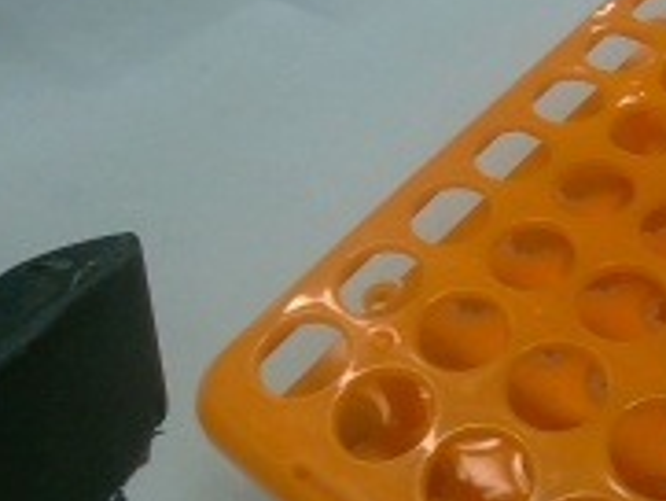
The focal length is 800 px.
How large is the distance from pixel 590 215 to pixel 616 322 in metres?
0.028

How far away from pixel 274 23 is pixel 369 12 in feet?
0.133

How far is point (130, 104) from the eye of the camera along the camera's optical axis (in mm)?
329

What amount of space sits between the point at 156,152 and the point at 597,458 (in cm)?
21.6

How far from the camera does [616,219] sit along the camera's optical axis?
0.525 ft

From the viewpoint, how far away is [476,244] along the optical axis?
0.544 ft

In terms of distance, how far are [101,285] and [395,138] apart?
0.201 meters

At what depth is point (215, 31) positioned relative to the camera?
350 mm

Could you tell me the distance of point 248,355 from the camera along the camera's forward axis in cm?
16.4

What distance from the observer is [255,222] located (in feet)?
0.868

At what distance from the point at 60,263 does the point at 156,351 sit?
0.013m

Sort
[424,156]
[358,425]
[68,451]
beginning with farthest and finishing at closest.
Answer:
1. [424,156]
2. [358,425]
3. [68,451]

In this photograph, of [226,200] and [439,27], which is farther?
[439,27]

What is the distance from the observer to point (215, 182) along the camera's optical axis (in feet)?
0.932

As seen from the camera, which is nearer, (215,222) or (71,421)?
(71,421)

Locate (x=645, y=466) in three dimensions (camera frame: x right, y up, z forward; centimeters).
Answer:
(5.2, -3.6, 12.7)

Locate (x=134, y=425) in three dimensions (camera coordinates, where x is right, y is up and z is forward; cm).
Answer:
(-1.9, -1.8, 8.6)

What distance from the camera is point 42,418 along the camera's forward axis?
0.240 feet

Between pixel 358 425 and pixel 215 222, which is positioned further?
pixel 215 222

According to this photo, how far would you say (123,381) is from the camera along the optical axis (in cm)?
8.4

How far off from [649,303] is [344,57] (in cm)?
19.4

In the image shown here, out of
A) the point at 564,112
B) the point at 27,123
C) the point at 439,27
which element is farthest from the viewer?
the point at 27,123

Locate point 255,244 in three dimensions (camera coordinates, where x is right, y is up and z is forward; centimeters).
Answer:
(-2.2, 0.2, 25.8)
